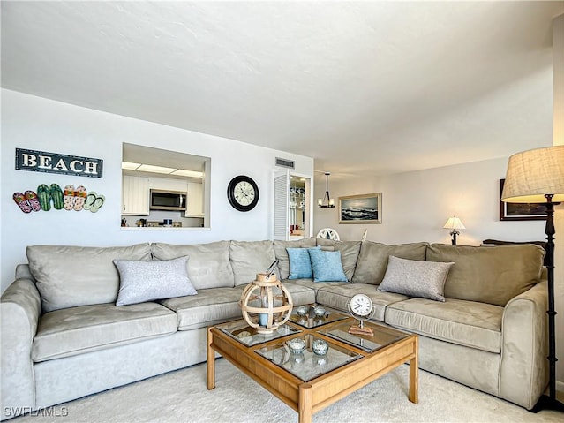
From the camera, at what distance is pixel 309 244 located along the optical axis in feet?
13.4

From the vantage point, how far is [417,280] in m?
2.70

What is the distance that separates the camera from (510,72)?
2.44 meters

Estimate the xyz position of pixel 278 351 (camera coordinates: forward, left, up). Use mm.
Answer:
(1699, 19, -781)

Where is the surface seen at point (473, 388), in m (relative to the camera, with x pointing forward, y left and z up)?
(2.06, -1.30, -1.20)

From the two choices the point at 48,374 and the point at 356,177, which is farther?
the point at 356,177

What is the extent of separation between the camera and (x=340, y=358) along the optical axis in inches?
63.5

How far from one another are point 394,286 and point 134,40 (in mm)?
2866

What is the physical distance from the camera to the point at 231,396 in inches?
77.4

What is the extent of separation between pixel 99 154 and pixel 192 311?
2.13 m

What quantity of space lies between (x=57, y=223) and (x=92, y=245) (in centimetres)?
38

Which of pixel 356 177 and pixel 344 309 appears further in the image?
pixel 356 177

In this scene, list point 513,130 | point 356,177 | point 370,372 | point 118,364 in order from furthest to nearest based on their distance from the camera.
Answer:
point 356,177, point 513,130, point 118,364, point 370,372

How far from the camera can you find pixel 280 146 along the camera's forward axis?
4.71 m

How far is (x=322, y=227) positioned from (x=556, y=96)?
708cm

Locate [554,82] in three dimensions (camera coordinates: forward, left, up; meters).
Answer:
(1.97, -1.77, 0.84)

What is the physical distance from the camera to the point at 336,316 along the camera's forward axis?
229 centimetres

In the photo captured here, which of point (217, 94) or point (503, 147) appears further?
point (503, 147)

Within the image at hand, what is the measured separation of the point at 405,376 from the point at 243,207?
2.99m

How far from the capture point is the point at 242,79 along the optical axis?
2563 mm

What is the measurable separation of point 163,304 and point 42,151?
78.8 inches

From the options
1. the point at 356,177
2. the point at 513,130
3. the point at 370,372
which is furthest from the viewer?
the point at 356,177

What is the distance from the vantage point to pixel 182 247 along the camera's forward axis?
306 cm
